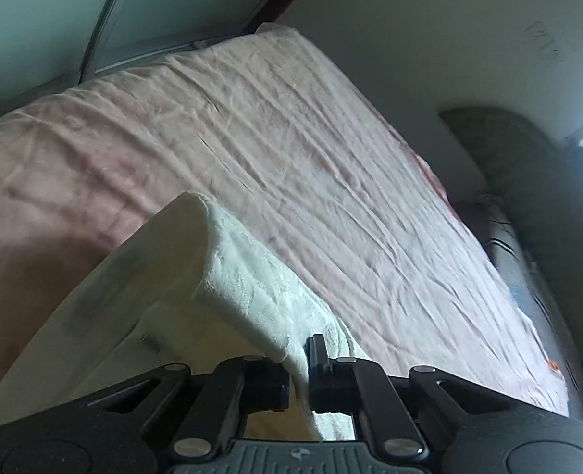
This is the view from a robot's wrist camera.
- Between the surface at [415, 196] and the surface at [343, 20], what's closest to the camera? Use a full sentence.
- Measured from the camera, the closer of the surface at [415, 196] and the surface at [343, 20] is the surface at [415, 196].
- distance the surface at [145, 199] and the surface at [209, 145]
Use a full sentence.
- The distance separating the surface at [145, 199] and the surface at [209, 145] is roughly 85 millimetres.
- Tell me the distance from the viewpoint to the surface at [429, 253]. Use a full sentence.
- In this image, the depth of the surface at [429, 253] is roughly 496 millimetres.
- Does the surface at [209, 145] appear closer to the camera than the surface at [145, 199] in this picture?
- No
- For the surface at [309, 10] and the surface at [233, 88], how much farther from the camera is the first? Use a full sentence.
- With the surface at [233, 88] set to zero depth, the surface at [309, 10] sits at 826 millimetres.
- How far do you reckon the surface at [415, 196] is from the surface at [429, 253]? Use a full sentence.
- The real-world distance between the surface at [415, 196] and the surface at [429, 253] is approximately 111 millimetres.
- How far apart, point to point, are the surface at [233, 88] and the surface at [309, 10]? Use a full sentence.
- Between the surface at [233, 88] and the surface at [309, 10], the distance is 1096 millimetres.
